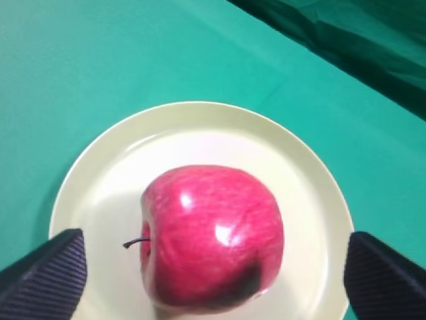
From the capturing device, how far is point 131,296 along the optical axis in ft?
0.654

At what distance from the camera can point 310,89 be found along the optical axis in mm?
319

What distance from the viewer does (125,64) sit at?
0.992 ft

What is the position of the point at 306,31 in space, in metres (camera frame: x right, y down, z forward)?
(0.099, -0.137, 0.372)

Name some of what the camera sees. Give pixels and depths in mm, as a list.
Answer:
- magenta-red apple [212, 235]: 132 mm
- pale yellow plate [309, 177]: 253 mm

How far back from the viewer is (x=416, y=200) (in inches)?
10.63

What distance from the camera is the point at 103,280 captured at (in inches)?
7.90

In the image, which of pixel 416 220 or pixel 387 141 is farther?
pixel 387 141

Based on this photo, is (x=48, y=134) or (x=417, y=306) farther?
(x=48, y=134)

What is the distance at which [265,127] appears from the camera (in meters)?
0.267

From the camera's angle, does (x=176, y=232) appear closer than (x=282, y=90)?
Yes

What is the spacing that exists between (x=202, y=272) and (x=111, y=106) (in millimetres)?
185

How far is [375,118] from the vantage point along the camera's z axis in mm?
311

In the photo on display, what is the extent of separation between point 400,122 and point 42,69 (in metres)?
0.310

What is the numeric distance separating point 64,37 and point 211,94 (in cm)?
14.0

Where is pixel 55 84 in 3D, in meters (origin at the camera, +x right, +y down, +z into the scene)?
(-0.126, -0.060, 0.279)

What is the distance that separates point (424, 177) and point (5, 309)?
0.982 feet

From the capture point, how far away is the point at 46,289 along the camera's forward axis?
0.095 metres
